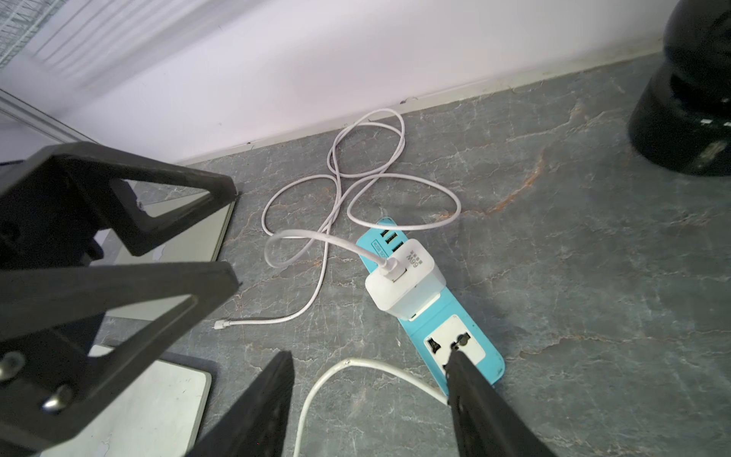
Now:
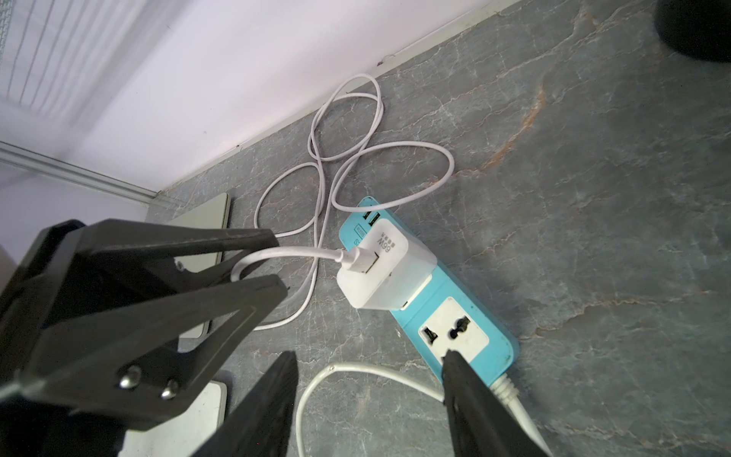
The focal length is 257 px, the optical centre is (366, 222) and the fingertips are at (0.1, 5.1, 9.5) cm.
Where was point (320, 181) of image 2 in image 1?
[337, 193]
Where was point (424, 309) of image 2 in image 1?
[430, 322]
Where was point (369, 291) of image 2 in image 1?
[394, 298]
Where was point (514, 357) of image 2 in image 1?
[503, 372]
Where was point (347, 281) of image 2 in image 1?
[376, 286]
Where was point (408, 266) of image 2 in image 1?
[427, 283]
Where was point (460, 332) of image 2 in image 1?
[460, 346]
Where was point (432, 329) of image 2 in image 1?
[436, 341]
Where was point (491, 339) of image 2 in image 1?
[487, 354]
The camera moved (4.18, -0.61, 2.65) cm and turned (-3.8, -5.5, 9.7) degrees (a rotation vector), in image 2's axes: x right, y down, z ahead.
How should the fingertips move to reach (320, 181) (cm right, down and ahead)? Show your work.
In image 1: (337, 193)
Lens distortion: small
Without the rotation = (337, 193) rotated by (3.8, 5.5, -9.7) degrees = (356, 179)
Shift in x = 356 - 320 = 36 px
Pixels from centre = 356 - 366 = -10 px
Depth = (focal length * move right - pixels from centre * move ahead) / shift = (257 * 4.18 - (-10) * 2.65) / 36 = (1074.26 - (-26.5)) / 36 = 1100.76 / 36 = 30.6 cm
Right of the camera: about -5.4 cm
Down from the camera: about -4.6 cm
From the fingertips = (right, down, depth) - fingertips = (-5.4, -4.6, 30.6) - (0.1, 5.1, 9.5) = (-5.5, -9.7, 21.1) cm
Between the fingers? no
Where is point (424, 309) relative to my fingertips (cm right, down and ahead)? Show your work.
In image 1: (430, 322)
Lens distortion: small
Without the rotation = (430, 322) rotated by (3.8, 5.5, -9.7) degrees = (470, 291)
Shift in x = 470 - 424 = 46 px
Pixels from centre = 470 - 366 = 104 px
Depth = (focal length * move right - pixels from centre * move ahead) / shift = (257 * 4.18 - 104 * 2.65) / 46 = (1074.26 - 275.6) / 46 = 798.66 / 46 = 17.4 cm
Right of the camera: about 3.9 cm
Down from the camera: about 5.4 cm
From the fingertips = (right, down, depth) - fingertips = (3.9, 5.4, 17.4) - (0.1, 5.1, 9.5) = (3.8, 0.3, 7.9) cm
Between the fingers? no
